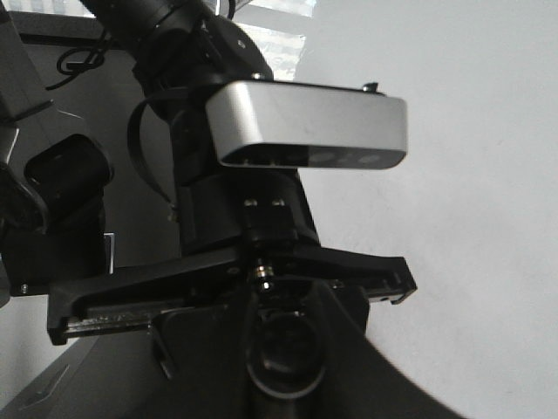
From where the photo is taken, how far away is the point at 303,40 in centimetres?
61.6

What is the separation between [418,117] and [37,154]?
1.130ft

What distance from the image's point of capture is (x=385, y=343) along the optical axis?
30.6 centimetres

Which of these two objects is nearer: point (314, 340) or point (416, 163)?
point (314, 340)

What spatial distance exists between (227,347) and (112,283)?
0.364 ft

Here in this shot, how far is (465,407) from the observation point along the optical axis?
26.3cm

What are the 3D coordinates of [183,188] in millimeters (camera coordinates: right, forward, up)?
(-47, 204, 6)

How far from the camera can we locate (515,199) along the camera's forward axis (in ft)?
1.04

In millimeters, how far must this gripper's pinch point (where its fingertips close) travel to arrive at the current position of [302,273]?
80

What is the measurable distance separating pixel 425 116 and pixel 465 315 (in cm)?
19.7

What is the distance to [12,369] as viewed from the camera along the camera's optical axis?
0.39 metres

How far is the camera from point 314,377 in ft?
0.26

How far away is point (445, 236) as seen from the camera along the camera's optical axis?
1.076ft

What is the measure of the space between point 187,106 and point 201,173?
0.04 meters

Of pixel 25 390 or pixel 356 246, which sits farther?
pixel 25 390

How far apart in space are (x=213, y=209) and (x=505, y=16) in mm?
394

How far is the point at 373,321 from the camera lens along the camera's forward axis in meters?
0.32

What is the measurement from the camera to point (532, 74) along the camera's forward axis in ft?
1.22

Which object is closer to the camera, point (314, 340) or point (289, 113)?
point (314, 340)

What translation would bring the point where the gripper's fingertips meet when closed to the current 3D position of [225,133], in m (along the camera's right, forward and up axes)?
(-0.020, 0.030, 0.055)

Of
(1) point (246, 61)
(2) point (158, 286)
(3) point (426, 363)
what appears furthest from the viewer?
(3) point (426, 363)

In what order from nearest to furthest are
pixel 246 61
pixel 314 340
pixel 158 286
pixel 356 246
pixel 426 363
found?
1. pixel 314 340
2. pixel 158 286
3. pixel 246 61
4. pixel 426 363
5. pixel 356 246

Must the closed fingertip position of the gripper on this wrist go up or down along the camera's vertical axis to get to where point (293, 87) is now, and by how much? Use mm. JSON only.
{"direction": "up", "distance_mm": 71}

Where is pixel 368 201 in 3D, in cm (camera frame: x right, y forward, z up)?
(7.8, 38.6, -0.1)

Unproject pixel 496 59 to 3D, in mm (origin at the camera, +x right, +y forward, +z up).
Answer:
(200, 402, 131)

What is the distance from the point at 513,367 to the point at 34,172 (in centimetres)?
38.5

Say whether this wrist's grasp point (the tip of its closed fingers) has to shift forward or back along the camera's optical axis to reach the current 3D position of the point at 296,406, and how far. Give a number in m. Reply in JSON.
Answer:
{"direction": "back", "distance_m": 0.037}
